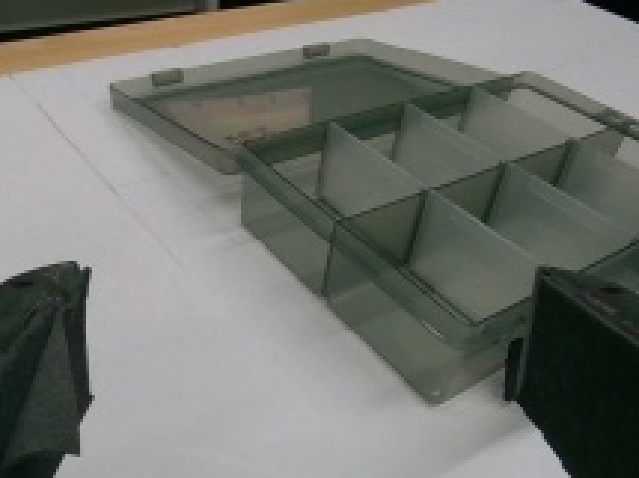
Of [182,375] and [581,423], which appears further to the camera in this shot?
[182,375]

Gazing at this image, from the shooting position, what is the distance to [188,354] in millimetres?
230

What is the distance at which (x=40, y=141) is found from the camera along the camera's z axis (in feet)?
1.099

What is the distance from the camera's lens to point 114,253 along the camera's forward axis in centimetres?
26.9

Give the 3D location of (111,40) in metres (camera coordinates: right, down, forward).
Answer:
(-0.160, -0.152, 0.487)

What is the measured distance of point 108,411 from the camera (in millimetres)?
204

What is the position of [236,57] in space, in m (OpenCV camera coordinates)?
(-0.060, -0.128, 0.461)

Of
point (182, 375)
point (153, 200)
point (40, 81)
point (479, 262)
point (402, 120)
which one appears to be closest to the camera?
point (182, 375)

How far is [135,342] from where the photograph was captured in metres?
0.230

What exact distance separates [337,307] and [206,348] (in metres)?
0.055

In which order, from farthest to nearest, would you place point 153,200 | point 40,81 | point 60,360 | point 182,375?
point 40,81
point 153,200
point 182,375
point 60,360

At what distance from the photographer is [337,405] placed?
0.222 meters

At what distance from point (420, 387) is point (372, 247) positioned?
0.170 ft

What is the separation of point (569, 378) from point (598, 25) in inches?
23.34

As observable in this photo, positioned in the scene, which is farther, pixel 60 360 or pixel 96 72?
pixel 96 72

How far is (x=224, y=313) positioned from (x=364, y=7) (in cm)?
44.0

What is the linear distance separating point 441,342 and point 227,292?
9.1 cm

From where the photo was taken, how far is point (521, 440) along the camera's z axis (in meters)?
0.223

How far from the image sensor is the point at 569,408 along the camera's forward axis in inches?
3.57

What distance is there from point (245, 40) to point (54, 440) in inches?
17.69

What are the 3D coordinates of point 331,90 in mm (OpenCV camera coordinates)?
(6, -96, 429)

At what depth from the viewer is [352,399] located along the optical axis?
226 mm

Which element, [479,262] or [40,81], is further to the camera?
[40,81]
